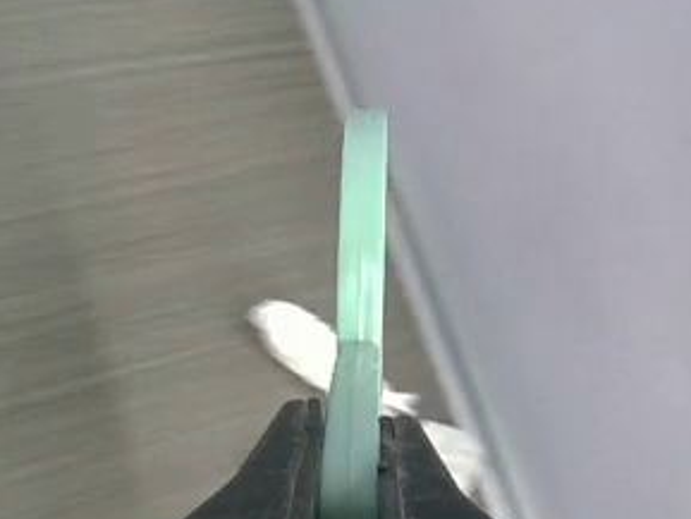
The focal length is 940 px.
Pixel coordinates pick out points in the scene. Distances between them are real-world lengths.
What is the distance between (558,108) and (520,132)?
0.035m

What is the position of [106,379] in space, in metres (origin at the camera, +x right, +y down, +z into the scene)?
(-0.123, 0.062, 0.485)

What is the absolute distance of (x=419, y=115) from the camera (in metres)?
0.602

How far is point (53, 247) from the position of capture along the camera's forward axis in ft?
1.645

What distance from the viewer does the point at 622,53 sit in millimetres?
443

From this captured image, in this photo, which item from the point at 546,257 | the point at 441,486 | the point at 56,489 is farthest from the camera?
the point at 546,257

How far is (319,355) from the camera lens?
515 mm

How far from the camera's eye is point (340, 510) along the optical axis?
107 mm

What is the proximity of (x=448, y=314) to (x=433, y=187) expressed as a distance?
0.082 metres

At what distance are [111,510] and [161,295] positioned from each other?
118 millimetres

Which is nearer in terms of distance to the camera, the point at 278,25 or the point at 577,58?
the point at 577,58

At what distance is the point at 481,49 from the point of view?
1.755 feet

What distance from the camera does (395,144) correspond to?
2.065ft

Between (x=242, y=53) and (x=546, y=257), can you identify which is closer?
(x=546, y=257)

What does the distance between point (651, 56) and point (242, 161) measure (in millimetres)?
242

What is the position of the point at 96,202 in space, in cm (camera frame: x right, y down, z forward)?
(-13.6, -3.1, 51.9)

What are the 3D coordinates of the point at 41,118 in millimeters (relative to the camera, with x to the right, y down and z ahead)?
(-167, -77, 526)

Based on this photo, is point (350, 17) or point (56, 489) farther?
point (350, 17)

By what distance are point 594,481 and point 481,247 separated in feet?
0.502

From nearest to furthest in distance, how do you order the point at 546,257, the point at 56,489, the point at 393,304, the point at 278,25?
the point at 56,489, the point at 546,257, the point at 393,304, the point at 278,25

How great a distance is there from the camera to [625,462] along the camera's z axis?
0.496 m

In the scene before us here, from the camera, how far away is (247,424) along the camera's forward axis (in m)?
0.501

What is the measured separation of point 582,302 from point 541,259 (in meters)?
0.037
